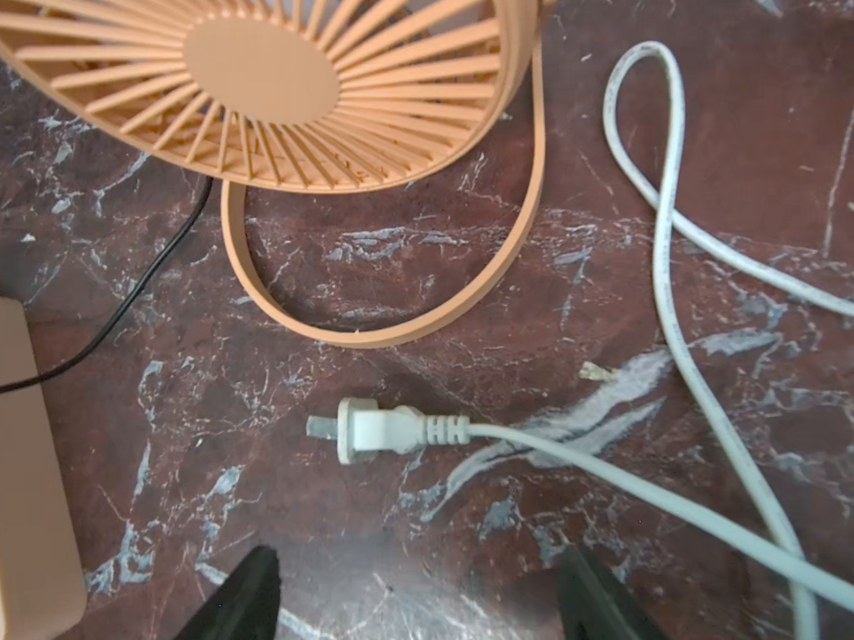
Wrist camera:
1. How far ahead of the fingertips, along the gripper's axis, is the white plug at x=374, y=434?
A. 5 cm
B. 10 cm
A
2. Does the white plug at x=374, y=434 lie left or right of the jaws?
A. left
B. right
A
